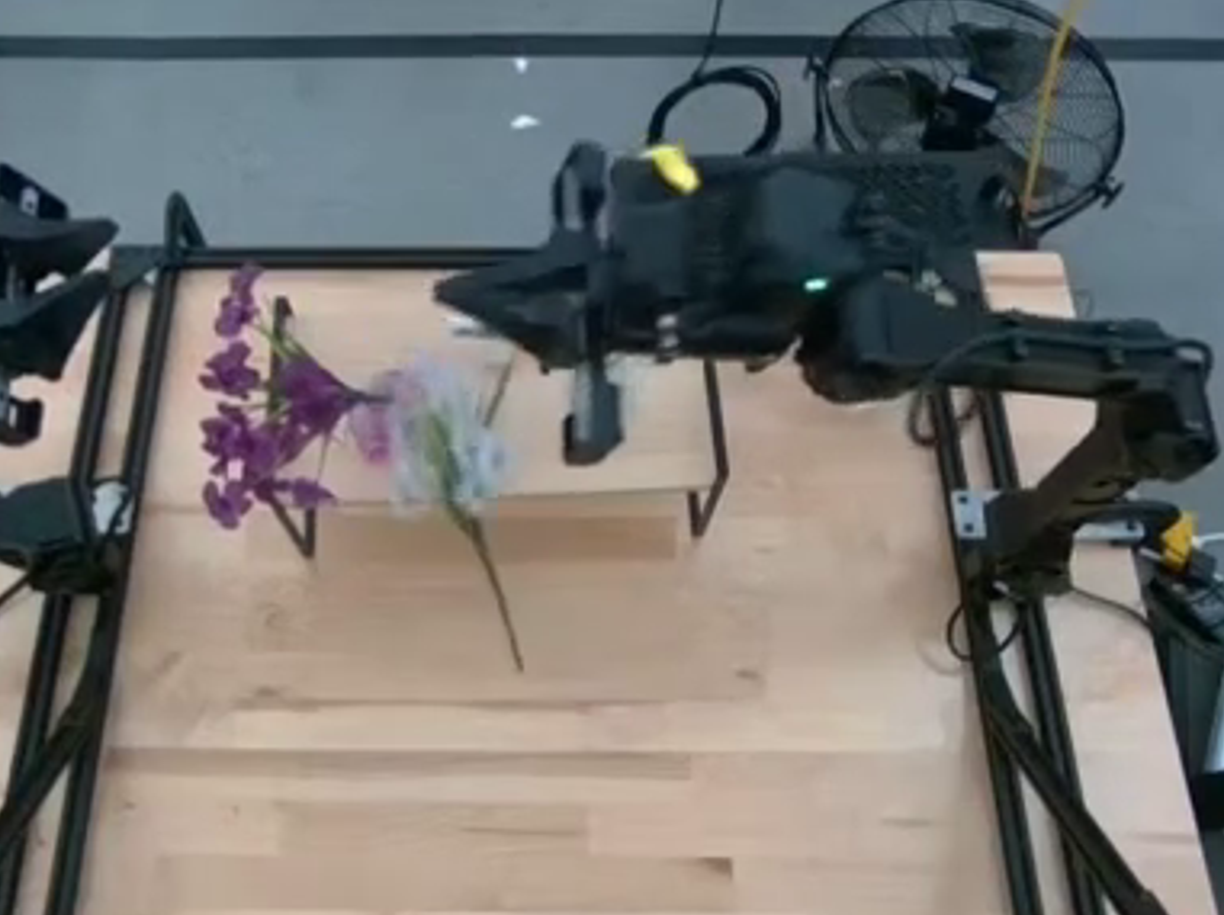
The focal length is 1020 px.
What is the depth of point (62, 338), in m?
0.604
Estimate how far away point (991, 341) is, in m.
0.599
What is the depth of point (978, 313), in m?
0.606
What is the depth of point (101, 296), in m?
0.589
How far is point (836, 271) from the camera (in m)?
0.497
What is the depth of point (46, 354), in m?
0.608
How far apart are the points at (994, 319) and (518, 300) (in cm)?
29.0
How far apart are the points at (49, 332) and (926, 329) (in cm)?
51.1
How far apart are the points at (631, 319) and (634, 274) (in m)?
0.028
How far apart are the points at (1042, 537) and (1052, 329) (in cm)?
33.0
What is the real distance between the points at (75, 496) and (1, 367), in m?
0.382
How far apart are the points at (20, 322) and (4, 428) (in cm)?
6.1
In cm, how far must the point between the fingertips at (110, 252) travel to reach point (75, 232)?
3.1
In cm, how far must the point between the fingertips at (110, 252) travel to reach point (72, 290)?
3.1
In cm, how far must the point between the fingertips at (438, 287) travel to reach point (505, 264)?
3.8
